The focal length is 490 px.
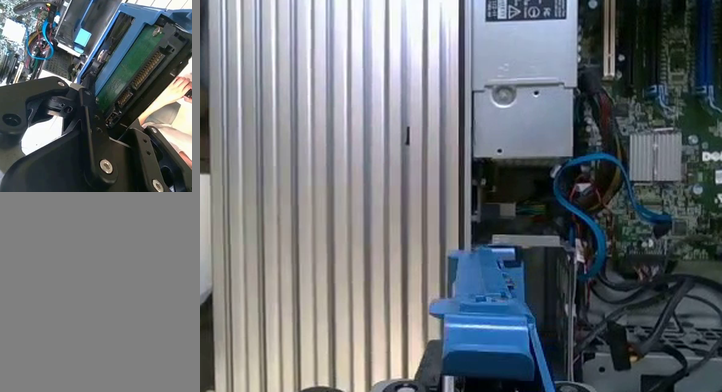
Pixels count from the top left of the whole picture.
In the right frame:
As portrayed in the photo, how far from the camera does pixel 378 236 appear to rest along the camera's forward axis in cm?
47.4

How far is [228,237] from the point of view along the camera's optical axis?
1.612 feet

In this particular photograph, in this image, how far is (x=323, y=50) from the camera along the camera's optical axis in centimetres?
48.3

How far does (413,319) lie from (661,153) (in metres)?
0.278

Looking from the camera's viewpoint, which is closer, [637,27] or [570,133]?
[570,133]

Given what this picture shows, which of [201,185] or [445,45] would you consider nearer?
[445,45]

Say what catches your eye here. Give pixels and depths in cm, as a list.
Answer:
- disk [493,341]: 10.9 cm

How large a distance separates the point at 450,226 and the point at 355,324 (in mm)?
138

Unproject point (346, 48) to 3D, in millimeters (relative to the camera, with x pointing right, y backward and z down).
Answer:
(-114, -481, -147)

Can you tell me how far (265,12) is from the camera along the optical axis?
49.1cm

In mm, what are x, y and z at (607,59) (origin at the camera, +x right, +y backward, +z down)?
(127, -430, -119)

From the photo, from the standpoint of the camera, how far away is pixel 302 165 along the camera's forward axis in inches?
18.99

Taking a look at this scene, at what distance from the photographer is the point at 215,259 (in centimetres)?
49.3

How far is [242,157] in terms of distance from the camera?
490mm

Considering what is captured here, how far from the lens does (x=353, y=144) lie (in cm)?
47.8

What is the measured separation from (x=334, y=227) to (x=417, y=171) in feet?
0.333

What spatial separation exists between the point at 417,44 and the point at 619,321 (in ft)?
1.077
